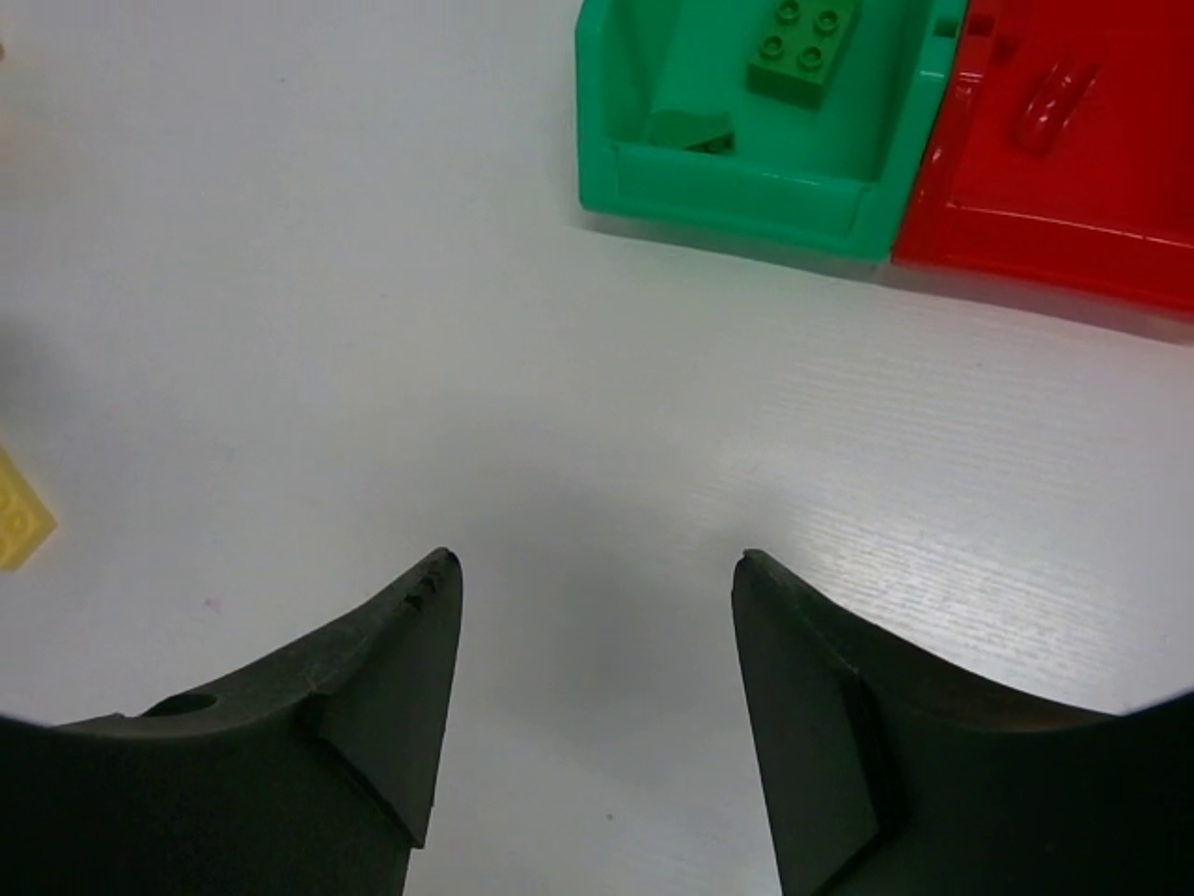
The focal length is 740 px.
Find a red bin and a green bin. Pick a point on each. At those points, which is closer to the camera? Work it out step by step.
Red bin: at (1073, 234), depth ≈ 24.1 cm
Green bin: at (737, 187), depth ≈ 26.7 cm
Comparison: 24.1 < 26.7
Closer: red bin
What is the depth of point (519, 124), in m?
0.33
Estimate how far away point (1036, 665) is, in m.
0.27
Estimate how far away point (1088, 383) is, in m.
0.27
